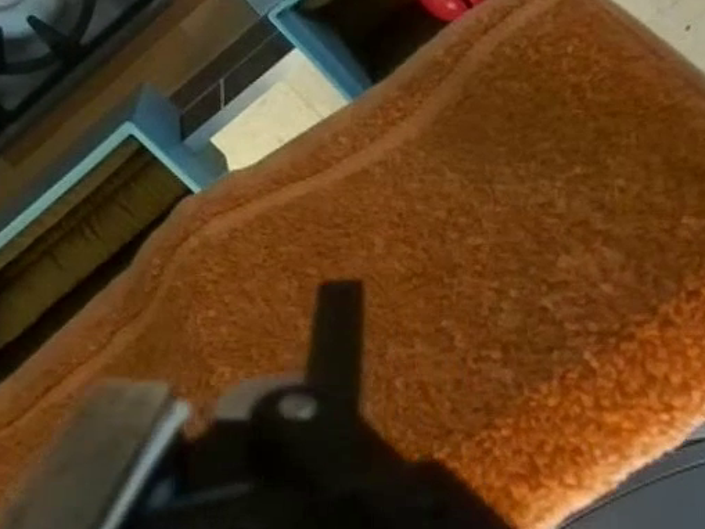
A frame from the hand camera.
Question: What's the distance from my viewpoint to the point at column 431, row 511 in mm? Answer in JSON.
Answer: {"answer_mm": 94}

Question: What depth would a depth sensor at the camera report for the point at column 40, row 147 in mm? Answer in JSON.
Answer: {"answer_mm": 681}

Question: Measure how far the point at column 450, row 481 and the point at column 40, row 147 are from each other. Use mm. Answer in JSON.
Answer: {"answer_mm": 628}

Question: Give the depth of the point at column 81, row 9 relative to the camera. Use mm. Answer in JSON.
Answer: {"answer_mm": 624}

